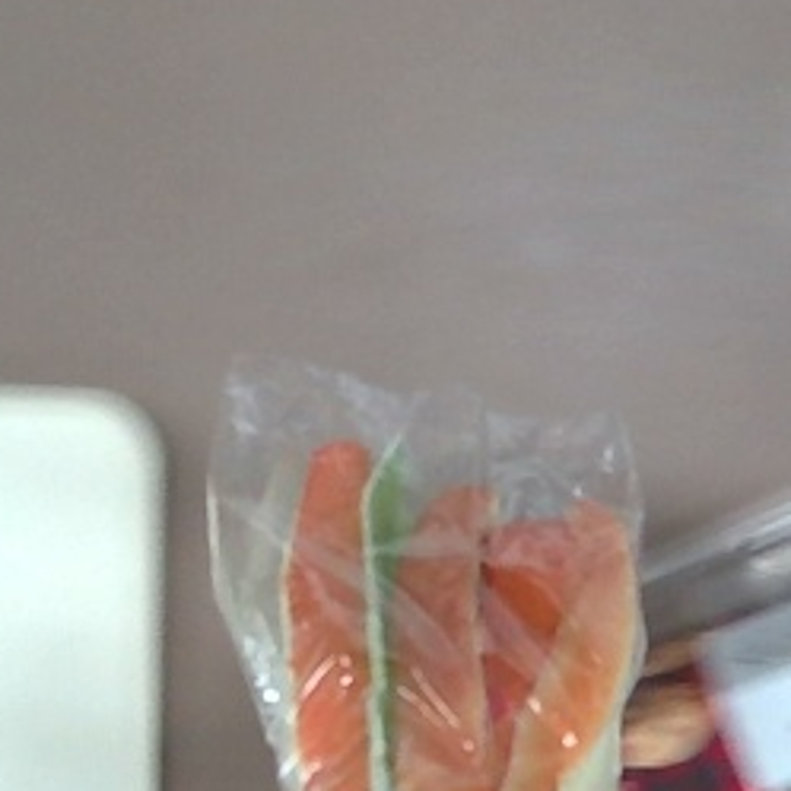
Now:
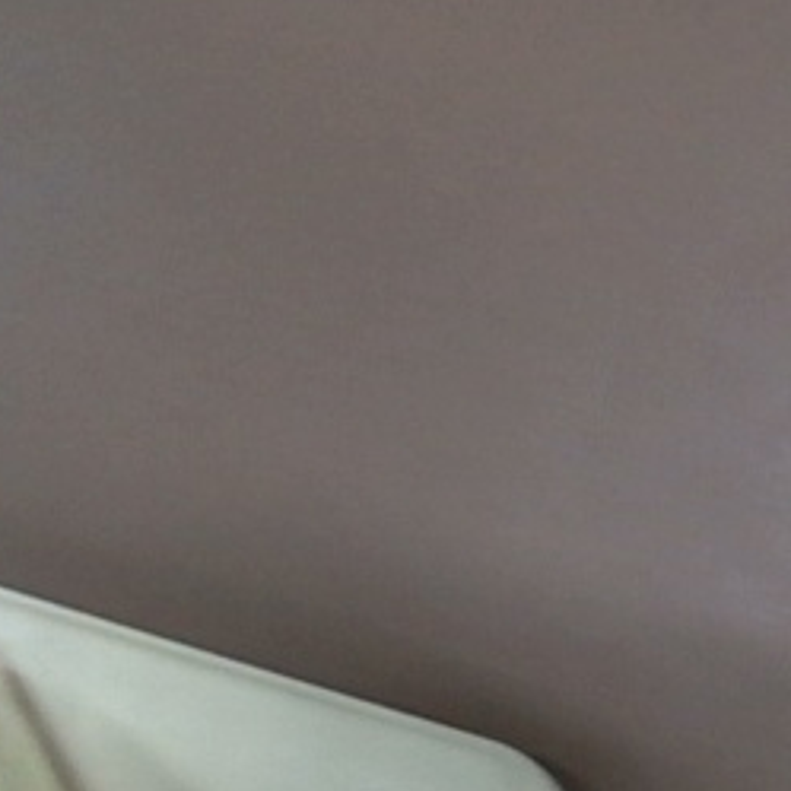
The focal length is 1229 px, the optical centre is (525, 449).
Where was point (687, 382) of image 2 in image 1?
[140, 122]
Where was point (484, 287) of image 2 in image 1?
out of view
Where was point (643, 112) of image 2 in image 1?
out of view
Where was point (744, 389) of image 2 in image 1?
[180, 116]
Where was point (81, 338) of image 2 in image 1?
out of view
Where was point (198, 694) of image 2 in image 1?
out of view
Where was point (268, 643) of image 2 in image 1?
out of view
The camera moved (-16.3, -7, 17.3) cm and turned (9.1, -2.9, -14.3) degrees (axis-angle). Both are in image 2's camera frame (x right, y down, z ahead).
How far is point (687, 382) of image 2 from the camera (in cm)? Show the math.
Same point in image 1: (140, 122)
Lens distortion: small
With the camera's turn undone = (140, 122) rotated by (-9.1, 2.9, 14.3) degrees = (283, 252)
Parallax in x = 283 - 687 = -404 px
Pixels from centre = 283 - 525 = -242 px
Depth = (focal length * move right - pixels from centre * move ahead) / parallax = (1229 * (-16.3) - (-242) * 17.3) / (-404) = (-20032.7 - (-4186.6)) / (-404) = -15846.1 / (-404) = 39.2 cm
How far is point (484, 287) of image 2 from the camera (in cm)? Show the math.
Same point in image 1: out of view, so can't triangulate
Depth by eye ~ 40.2 cm
